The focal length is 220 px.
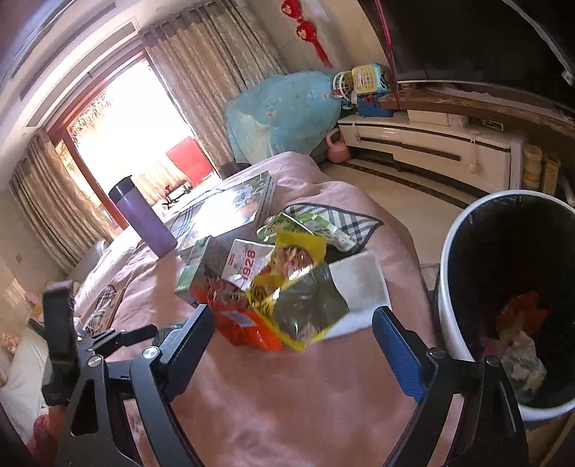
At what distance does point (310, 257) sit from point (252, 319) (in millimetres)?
67

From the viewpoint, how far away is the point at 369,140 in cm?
115.9

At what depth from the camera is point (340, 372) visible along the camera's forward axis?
0.425ft

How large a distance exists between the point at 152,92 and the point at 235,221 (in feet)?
9.87

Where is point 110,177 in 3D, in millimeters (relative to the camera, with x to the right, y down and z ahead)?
(-2690, -1021, 2346)

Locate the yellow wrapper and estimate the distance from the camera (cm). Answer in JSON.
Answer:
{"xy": [294, 284], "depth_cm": 11.3}

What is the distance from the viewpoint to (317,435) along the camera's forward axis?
101 millimetres

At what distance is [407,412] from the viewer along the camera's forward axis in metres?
0.09

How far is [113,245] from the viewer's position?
1.60 meters

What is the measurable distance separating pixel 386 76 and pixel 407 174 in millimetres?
603

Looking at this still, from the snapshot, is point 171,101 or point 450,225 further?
point 171,101

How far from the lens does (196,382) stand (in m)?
0.17

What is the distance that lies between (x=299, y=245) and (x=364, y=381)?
9.8cm

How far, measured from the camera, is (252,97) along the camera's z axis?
1.55 meters

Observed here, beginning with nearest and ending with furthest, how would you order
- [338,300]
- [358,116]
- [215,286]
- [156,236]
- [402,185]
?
[338,300] → [215,286] → [156,236] → [402,185] → [358,116]

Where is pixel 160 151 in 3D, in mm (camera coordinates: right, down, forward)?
(-1873, -1361, 2558)

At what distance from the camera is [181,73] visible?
56.13 inches
